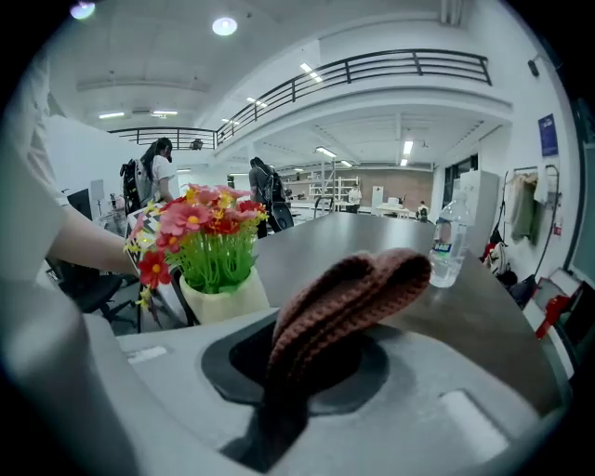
Query: What is the true 3D distance from the point at (268, 284) to the point at (417, 316)? Use cm. Roughly is fine.
Result: 30
Query: Quick sanity check: the point at (268, 284) more than 20 cm out from the camera? Write 1 for yes and 0 for no.
Result: 1
Query: From the camera, how far is the point at (417, 316)? Use cm. Roughly is fine.
Result: 18
Query: What is the distance between the camera and the point at (394, 316)? Use cm. Roughly is fine.
Result: 19
Query: distance camera the point at (393, 318)
Use cm. Roughly is fine.
Result: 19
